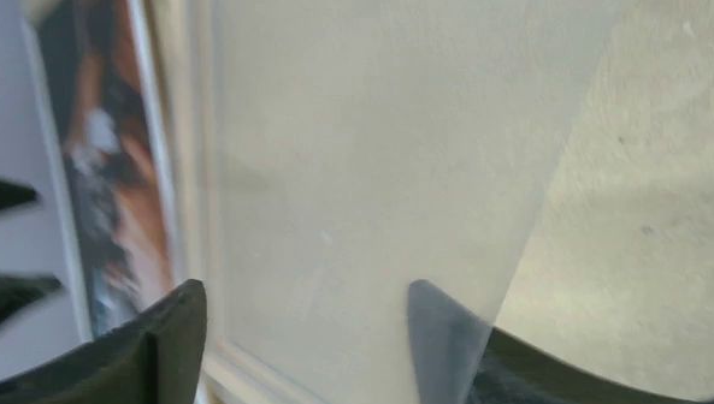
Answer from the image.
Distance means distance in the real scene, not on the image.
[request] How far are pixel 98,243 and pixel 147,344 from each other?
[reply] Roughly 50.4 cm in a straight line.
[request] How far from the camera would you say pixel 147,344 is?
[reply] It's about 9.3 cm away.
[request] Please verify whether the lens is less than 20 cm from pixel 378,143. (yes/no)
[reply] no
